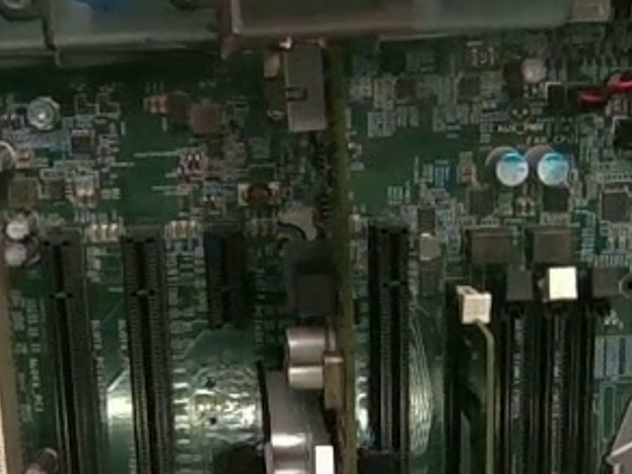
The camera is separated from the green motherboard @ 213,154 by 21.0 cm.
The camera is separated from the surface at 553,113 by 21.3 cm.
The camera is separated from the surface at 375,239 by 21.3 cm.
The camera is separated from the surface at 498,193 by 21.6 cm.
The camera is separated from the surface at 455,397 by 22.5 cm.
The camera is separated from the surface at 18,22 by 9.7 cm.
